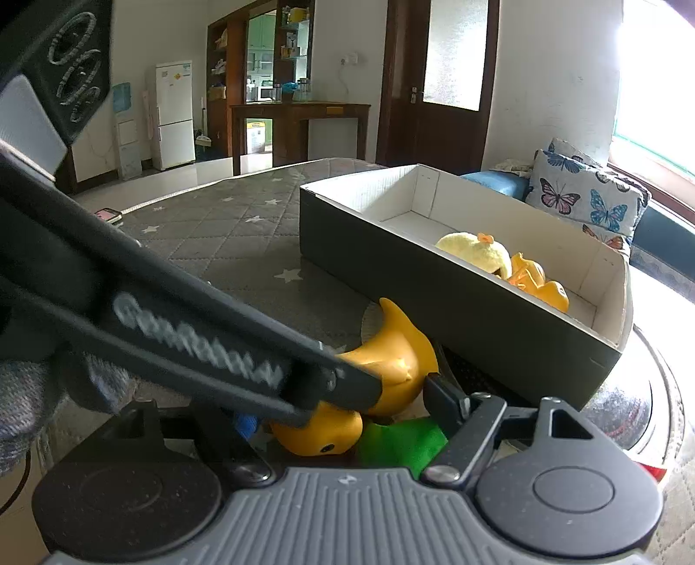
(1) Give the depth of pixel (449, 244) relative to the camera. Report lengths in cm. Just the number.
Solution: 26.4
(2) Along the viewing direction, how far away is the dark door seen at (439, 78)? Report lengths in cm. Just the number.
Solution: 199.6
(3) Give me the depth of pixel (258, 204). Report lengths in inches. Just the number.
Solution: 17.2
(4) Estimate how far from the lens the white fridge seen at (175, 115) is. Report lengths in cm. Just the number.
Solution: 311.3
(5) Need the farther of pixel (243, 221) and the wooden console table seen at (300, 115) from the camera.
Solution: wooden console table seen at (300, 115)
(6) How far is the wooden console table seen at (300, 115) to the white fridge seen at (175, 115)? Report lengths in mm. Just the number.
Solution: 2400
